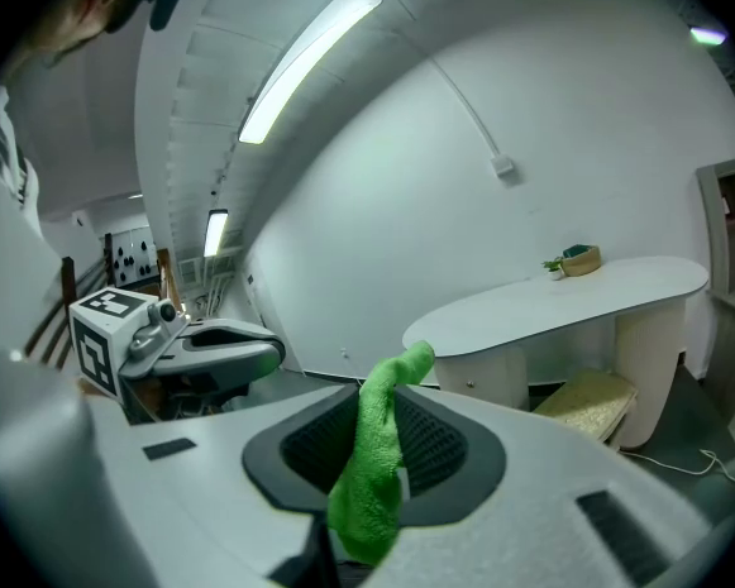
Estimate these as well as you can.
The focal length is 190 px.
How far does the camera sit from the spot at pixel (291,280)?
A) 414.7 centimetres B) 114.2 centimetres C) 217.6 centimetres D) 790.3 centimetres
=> C)
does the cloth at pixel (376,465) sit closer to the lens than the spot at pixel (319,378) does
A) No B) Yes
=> B)
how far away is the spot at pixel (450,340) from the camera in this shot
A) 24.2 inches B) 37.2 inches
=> A)
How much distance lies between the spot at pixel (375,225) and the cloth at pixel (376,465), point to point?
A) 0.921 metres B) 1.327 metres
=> B)
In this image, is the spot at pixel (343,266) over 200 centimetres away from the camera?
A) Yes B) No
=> B)
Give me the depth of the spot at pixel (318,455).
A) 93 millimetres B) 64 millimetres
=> B)
